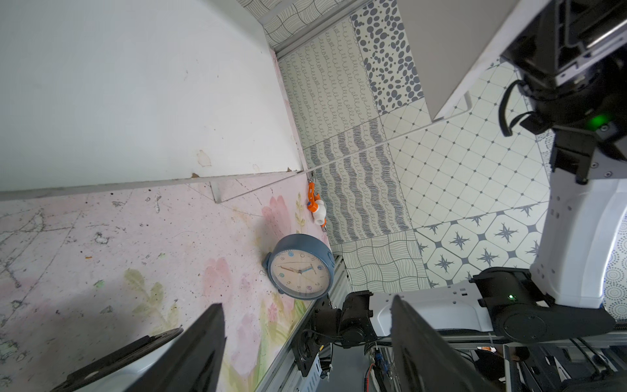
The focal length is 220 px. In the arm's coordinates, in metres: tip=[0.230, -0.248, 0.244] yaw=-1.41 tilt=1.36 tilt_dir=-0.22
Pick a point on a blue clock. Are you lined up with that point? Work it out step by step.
Blue clock: at (299, 264)
Spot straight below the gripper: (76, 345)
Gap right in the image ≈ 0.240 m
Gap up in the image ≈ 0.129 m
Image right, in the arm's axes = (cos(yaw), sin(yaw)) = (cos(-1.41), sin(-1.41)) = (0.160, -0.987)
Image up, in the arm's axes = (-sin(yaw), cos(yaw)) = (0.987, 0.160)
Move = gap right × image right + gap up × image up = 0.240 × (0.160, -0.987) + 0.129 × (0.987, 0.160) = (0.166, -0.216) m
Target = tip + move = (0.230, -0.248) + (0.166, -0.216) = (0.396, -0.464) m
Distance to move = √(0.166² + (-0.216)²) = 0.272 m
Lined up (within 0.02 m)? 0.272 ≥ 0.02, so no
